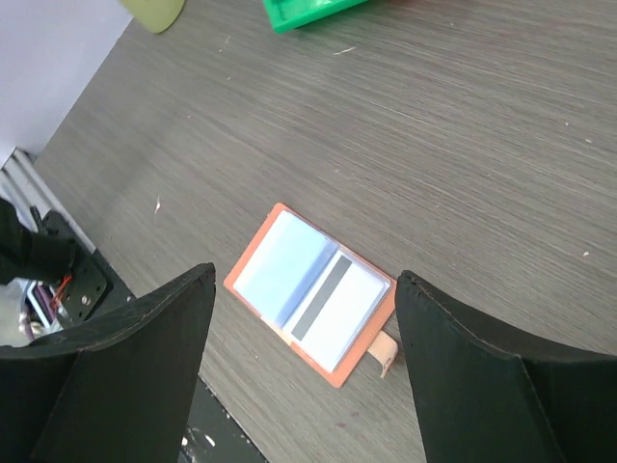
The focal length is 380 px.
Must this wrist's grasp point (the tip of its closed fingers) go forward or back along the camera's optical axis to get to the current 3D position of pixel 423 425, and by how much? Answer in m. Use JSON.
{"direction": "back", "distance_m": 0.036}

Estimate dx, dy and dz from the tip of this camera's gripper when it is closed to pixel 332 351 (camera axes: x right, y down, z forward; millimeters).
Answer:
(22, 86, 176)

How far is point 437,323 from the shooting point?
0.330 ft

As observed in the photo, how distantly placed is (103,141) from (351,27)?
399mm

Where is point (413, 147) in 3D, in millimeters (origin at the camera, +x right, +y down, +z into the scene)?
(97, -79, 354)

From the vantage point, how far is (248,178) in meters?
0.427

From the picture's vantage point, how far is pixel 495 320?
0.093 m

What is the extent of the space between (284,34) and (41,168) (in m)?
0.465

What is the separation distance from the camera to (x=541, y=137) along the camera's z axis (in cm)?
30.8

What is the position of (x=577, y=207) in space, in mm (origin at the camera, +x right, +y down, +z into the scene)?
(203, -18, 283)

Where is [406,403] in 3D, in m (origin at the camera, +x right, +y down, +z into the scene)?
(0.076, 0.136, 0.296)

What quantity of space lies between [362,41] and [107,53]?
0.506 metres

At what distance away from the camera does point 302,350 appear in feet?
1.104

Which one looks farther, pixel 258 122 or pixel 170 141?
pixel 170 141

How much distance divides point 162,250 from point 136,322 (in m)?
0.389

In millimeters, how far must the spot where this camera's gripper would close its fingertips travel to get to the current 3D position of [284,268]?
217

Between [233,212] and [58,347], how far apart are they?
1.174 ft

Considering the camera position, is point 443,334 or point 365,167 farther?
point 365,167

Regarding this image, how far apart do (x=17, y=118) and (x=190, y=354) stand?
0.743 metres

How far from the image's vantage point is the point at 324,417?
319 mm

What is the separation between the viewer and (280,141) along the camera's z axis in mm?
423

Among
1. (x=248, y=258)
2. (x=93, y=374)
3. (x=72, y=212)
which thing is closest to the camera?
(x=93, y=374)

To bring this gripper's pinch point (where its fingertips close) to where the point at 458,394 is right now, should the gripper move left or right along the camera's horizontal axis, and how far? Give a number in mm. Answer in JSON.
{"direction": "right", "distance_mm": 37}

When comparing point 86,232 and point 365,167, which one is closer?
point 365,167

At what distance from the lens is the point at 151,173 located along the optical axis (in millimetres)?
501

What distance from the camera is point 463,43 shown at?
0.361 meters

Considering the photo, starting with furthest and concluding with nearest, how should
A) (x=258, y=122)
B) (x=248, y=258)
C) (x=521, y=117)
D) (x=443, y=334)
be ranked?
(x=258, y=122)
(x=248, y=258)
(x=521, y=117)
(x=443, y=334)
